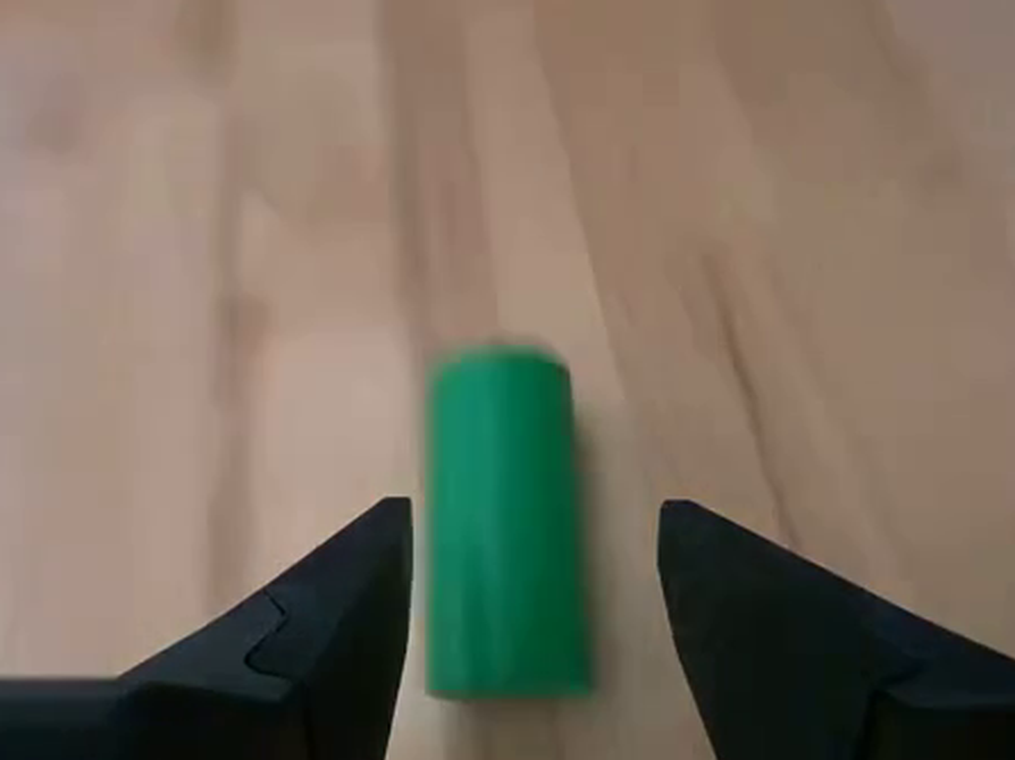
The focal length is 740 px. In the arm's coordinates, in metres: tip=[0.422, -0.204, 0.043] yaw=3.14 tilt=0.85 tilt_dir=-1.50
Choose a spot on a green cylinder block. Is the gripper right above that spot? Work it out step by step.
Green cylinder block: pixel (507, 522)
Spot straight below the gripper: (537, 581)
Offset right in the picture: about -0.005 m
Offset up in the picture: about 0.011 m
Picture right, in the arm's axes = (cos(yaw), sin(yaw)) = (cos(3.14), sin(3.14)) = (-1.000, 0.002)
Picture up, in the arm's axes = (-sin(yaw), cos(yaw)) = (-0.002, -1.000)
Move = offset right * picture right + offset up * picture up = -0.005 * (-1.000, 0.002) + 0.011 * (-0.002, -1.000) = (0.005, -0.011) m
New position = tip + move = (0.422, -0.204) + (0.005, -0.011) = (0.427, -0.215) m
Distance to move = sqrt(0.005^2 + (-0.011)^2) = 0.012 m
Lined up (within 0.02 m)? 0.012 < 0.02, so yes
